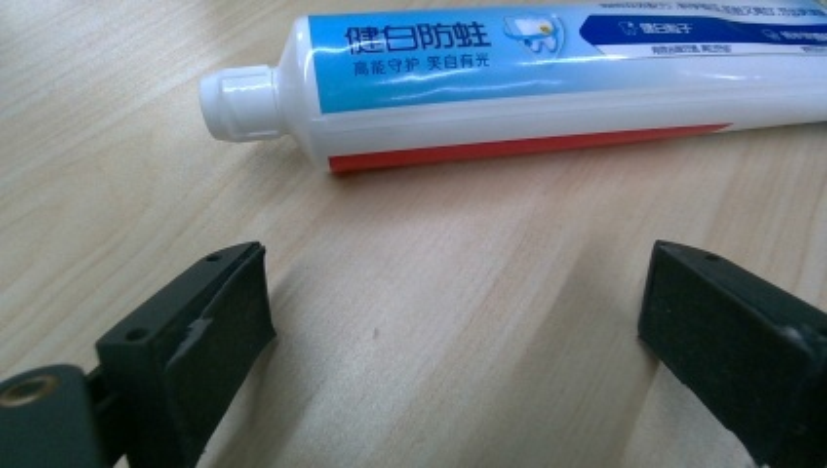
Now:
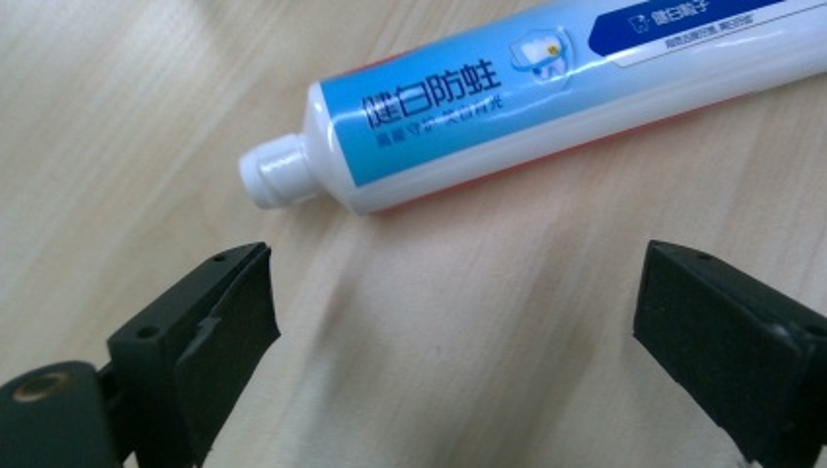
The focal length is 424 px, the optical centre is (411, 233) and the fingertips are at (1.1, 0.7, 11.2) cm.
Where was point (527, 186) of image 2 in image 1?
[503, 182]
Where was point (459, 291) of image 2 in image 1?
[413, 273]
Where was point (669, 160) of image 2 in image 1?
[647, 181]
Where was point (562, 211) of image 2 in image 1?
[536, 210]
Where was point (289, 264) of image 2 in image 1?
[227, 216]
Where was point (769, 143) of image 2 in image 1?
[744, 181]
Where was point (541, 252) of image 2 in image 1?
[509, 247]
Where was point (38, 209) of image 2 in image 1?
out of view
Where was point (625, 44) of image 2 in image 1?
[615, 40]
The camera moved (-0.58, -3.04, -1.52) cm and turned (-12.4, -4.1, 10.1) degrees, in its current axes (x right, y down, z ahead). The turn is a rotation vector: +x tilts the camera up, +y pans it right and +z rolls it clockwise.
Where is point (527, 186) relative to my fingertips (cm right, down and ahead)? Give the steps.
In image 1: (503, 182)
Lens distortion: small
Without the rotation = (503, 182) rotated by (12.4, 4.1, -10.1) degrees = (522, 64)
Shift in y = 64 - 186 = -122 px
Pixels from centre = 64 - 233 = -169 px
Depth = (focal length · move down - pixels from centre · move ahead) / shift = (424 · (-3.04) - (-169) · (-1.52)) / (-122) = (-1288.96 - 256.88) / (-122) = -1545.84 / (-122) = 12.7 cm
Right of the camera = (x - centre x) · depth / focal length = (527 - 411) · 12.7 / 424 = 3.5 cm
Down from the camera = (y - centre y) · depth / focal length = (186 - 233) · 12.7 / 424 = -1.4 cm
From the fingertips = (right, down, depth) - fingertips = (3.5, -1.4, 12.7) - (1.1, 0.7, 11.2) = (2.4, -2.1, 1.5) cm
Would the fingertips close on that exact spot? no
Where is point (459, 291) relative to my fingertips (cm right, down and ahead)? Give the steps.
In image 1: (413, 273)
Lens distortion: small
Without the rotation = (413, 273) rotated by (12.4, 4.1, -10.1) degrees = (442, 178)
Shift in y = 178 - 291 = -113 px
Pixels from centre = 178 - 233 = -55 px
Depth = (focal length · move down - pixels from centre · move ahead) / shift = (424 · (-3.04) - (-55) · (-1.52)) / (-113) = (-1288.96 - 83.6) / (-113) = -1372.56 / (-113) = 12.1 cm
Right of the camera = (x - centre x) · depth / focal length = (459 - 411) · 12.1 / 424 = 1.4 cm
Down from the camera = (y - centre y) · depth / focal length = (291 - 233) · 12.1 / 424 = 1.7 cm
From the fingertips = (right, down, depth) - fingertips = (1.4, 1.7, 12.1) - (1.1, 0.7, 11.2) = (0.3, 1.0, 0.9) cm
Would the fingertips close on that exact spot? maybe
